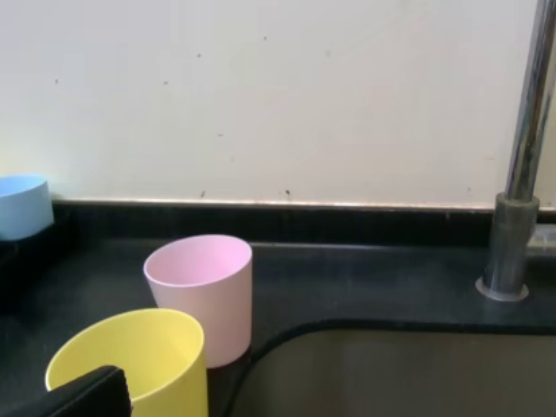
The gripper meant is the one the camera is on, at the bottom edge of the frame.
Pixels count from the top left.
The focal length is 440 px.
Of the faucet and the yellow cup at [147, 340], the manipulator's fingertips sit nearer to the yellow cup.
The lateral move that lines the hand up with the pink cup at [198, 271] is 124 mm left.
The gripper's remaining advance to be level with the pink cup at [198, 271] is 241 mm.
